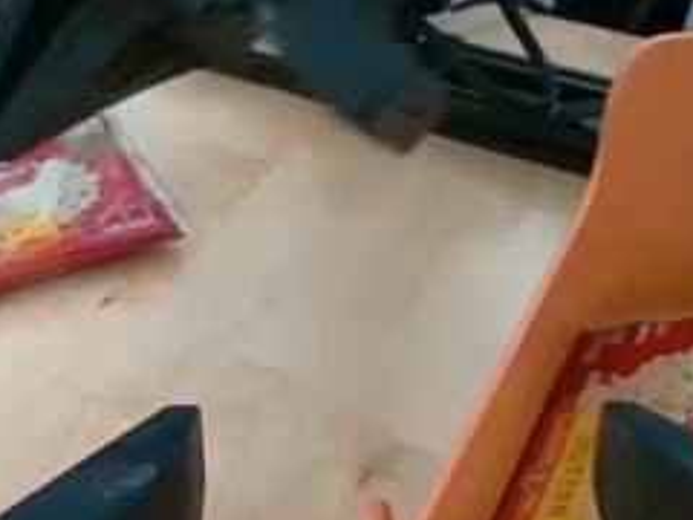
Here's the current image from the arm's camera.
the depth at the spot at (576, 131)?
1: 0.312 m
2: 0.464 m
2
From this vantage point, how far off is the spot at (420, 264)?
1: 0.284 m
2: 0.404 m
2
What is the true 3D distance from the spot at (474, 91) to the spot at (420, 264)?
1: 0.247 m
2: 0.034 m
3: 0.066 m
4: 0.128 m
4
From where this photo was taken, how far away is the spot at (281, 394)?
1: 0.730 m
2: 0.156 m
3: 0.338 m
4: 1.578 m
3
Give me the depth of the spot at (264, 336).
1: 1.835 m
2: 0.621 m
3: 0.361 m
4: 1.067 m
3
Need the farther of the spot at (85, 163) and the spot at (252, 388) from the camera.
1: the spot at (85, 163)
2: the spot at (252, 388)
1
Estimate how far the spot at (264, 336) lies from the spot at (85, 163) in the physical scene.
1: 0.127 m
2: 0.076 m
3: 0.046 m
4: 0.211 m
1
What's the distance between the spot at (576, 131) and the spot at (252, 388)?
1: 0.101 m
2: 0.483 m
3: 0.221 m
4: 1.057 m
3
